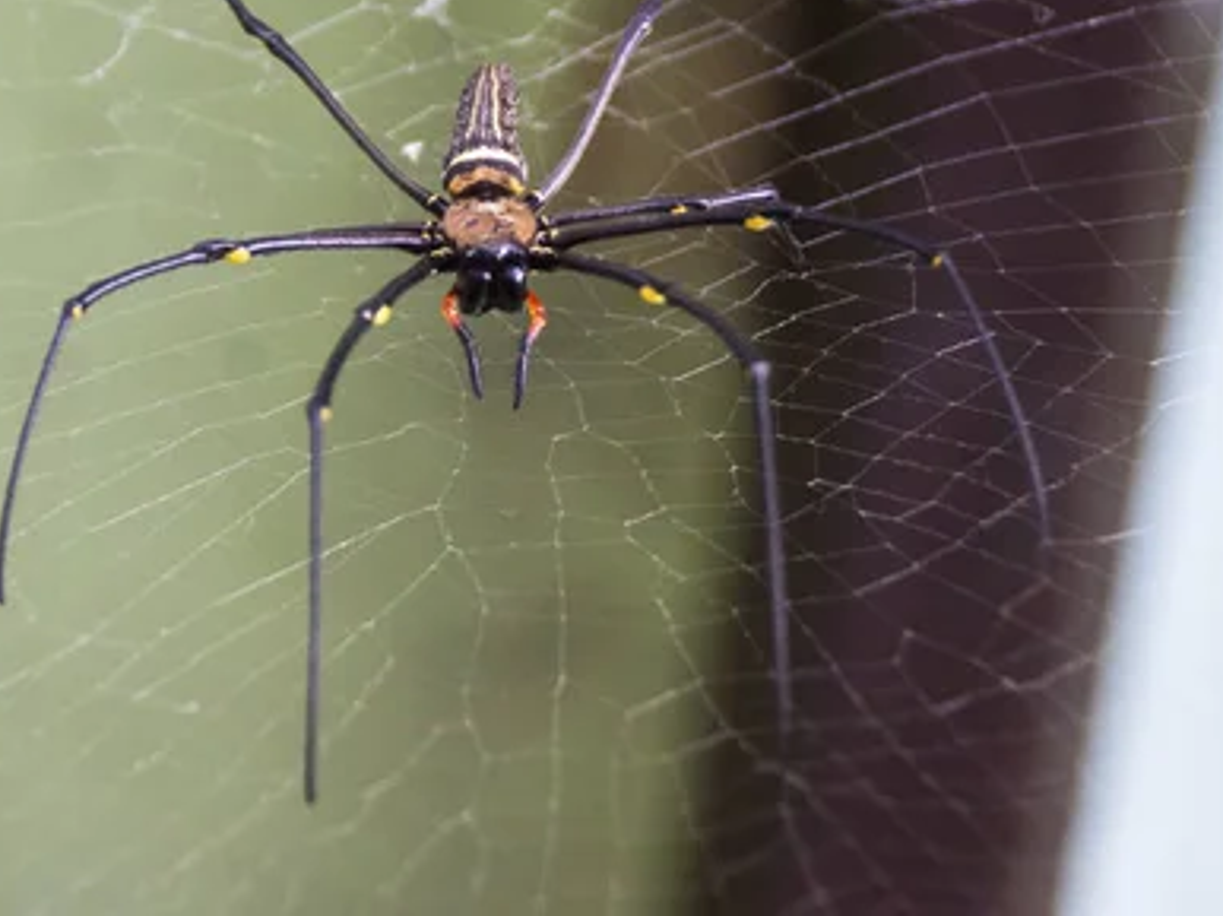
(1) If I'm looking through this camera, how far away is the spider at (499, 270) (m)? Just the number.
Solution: 0.219
